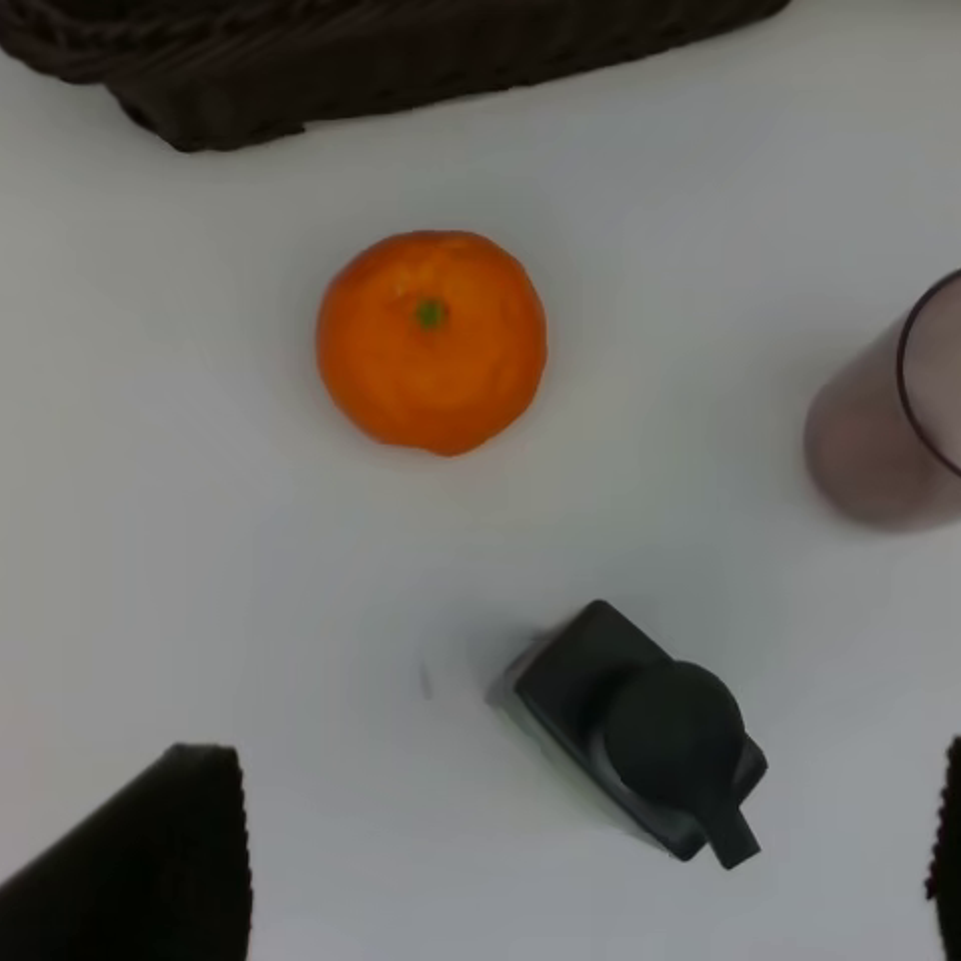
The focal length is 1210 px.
Question: In the image, does the dark brown basket at <223, 75> appear to the left of the gripper? Reply YES or NO.
Answer: YES

Question: So the gripper's too far from the dark brown basket at <223, 75> — which way should it move in the image, up or down?
Answer: Up

